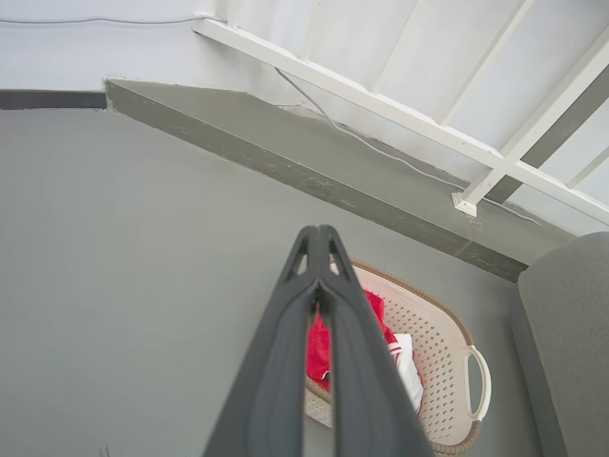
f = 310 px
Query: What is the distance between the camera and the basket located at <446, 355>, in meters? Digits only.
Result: 0.514
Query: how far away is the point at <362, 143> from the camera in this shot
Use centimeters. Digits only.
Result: 96.1
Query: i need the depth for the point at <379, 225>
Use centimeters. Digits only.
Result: 83.0
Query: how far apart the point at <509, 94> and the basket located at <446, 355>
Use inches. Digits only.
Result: 26.0
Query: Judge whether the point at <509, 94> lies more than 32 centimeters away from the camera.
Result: Yes
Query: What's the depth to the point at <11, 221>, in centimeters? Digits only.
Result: 50.4
